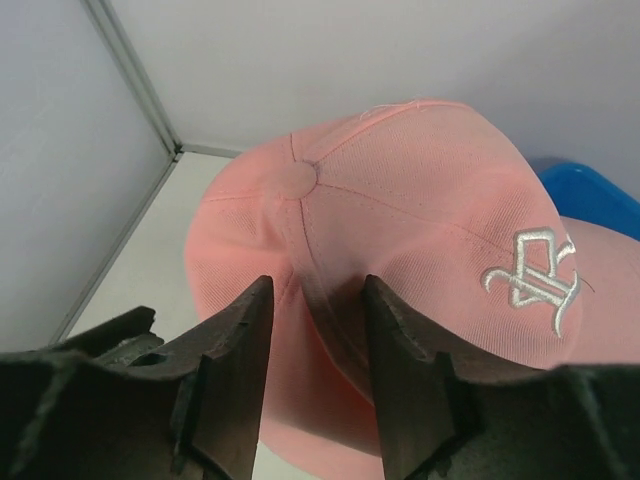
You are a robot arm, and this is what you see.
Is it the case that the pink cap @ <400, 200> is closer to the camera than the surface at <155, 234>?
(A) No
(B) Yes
B

